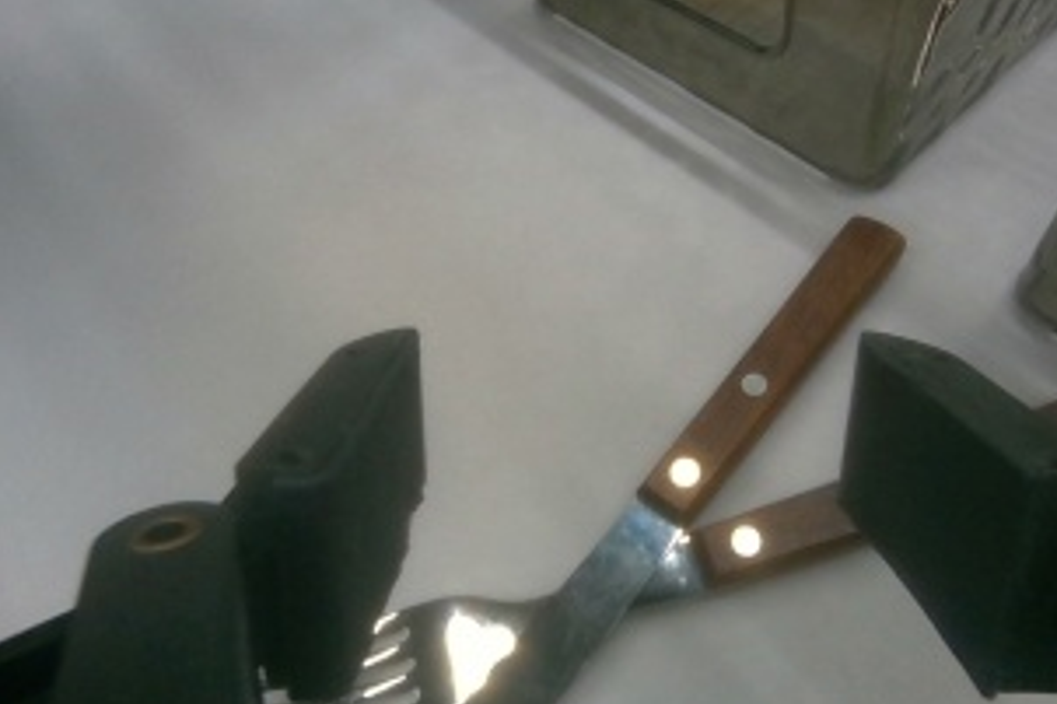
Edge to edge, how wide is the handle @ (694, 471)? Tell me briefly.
The true width of the handle @ (694, 471) is 1.4 cm.
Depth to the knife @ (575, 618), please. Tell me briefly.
From where the picture was taken, the knife @ (575, 618) is about 15.9 cm away.
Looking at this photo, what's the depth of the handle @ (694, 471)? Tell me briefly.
The camera sees the handle @ (694, 471) at a depth of 16.9 cm.
